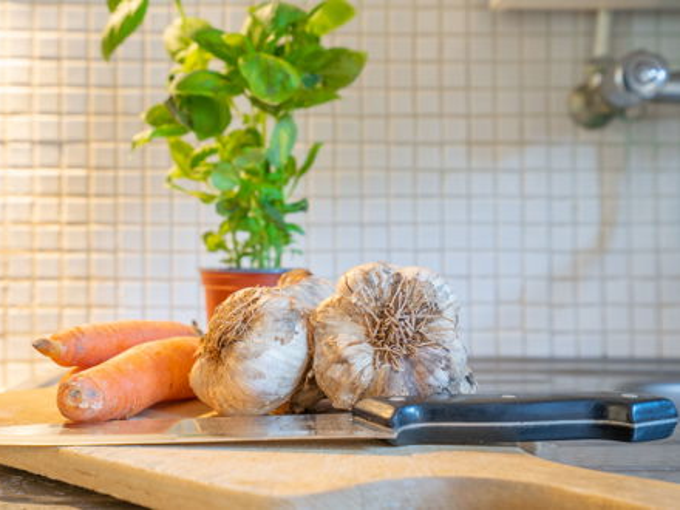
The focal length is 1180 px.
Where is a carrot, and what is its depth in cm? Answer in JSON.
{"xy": [105, 340], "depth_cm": 56.8}
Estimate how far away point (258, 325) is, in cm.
49.7
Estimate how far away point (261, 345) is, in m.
0.492
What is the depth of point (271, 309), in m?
0.502
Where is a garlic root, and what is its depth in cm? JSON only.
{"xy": [388, 336], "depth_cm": 49.1}
